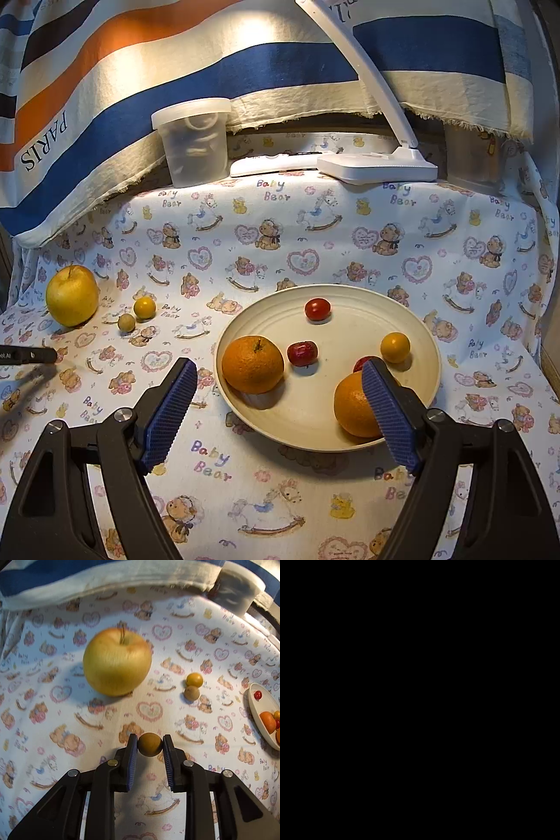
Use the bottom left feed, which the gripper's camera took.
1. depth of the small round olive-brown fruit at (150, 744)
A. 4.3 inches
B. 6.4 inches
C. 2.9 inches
A. 4.3 inches
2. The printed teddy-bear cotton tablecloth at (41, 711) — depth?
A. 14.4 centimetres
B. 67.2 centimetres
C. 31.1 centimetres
A. 14.4 centimetres
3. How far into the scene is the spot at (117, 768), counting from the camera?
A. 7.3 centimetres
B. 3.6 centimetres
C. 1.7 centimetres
A. 7.3 centimetres
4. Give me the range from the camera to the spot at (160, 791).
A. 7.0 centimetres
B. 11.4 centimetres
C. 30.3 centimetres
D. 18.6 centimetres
B. 11.4 centimetres
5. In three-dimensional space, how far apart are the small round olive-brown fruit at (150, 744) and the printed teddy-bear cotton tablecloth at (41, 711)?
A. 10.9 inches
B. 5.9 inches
B. 5.9 inches
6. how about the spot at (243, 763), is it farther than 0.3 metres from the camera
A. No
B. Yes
A. No
